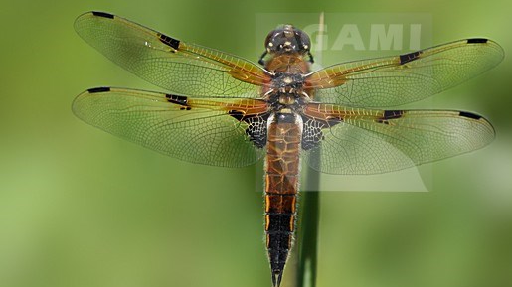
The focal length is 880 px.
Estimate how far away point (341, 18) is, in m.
0.15
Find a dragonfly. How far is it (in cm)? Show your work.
Location: (284, 109)
Edge pixels: (76, 97), (490, 124)
Size in pixels = sqrt((490 - 76)^2 + (124 - 97)^2) = 415 px
True size: about 7.1 cm
Distance = focal length * true size / size in pixels = 880 * 7.1 / 415 = 15.1 cm
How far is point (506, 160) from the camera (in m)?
0.15
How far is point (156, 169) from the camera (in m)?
0.15
